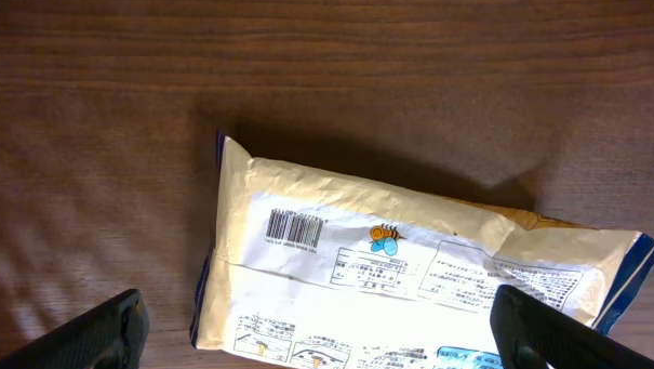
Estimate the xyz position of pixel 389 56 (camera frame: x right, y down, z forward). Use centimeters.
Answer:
(3.1, -6.4, 17.6)

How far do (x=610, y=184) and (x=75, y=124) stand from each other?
0.299 meters

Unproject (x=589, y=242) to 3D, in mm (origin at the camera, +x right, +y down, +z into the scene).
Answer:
(133, 30, 178)

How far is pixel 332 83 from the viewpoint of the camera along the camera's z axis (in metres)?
0.179

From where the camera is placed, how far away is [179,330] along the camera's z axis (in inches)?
8.80

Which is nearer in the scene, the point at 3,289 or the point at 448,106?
the point at 448,106

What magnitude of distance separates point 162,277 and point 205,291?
0.049m

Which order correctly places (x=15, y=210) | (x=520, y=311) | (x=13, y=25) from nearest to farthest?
(x=520, y=311) → (x=13, y=25) → (x=15, y=210)

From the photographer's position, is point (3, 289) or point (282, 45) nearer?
point (282, 45)

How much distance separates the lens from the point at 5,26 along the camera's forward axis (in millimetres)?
163

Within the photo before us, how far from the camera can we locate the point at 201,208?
0.197 metres

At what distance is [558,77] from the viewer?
18.3cm

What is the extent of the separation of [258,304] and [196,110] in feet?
0.344

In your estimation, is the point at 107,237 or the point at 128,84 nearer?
the point at 128,84

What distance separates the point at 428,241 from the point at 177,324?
0.541ft

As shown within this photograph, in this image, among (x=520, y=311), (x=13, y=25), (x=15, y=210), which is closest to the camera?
(x=520, y=311)

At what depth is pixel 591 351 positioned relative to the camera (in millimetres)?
63

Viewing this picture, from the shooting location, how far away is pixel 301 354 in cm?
19.1

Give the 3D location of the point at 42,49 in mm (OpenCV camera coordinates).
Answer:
(-139, -66, 167)

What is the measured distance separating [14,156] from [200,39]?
4.70 inches

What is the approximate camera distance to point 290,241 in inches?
6.64

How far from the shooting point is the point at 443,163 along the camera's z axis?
0.195 m

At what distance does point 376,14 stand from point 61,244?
0.708 ft
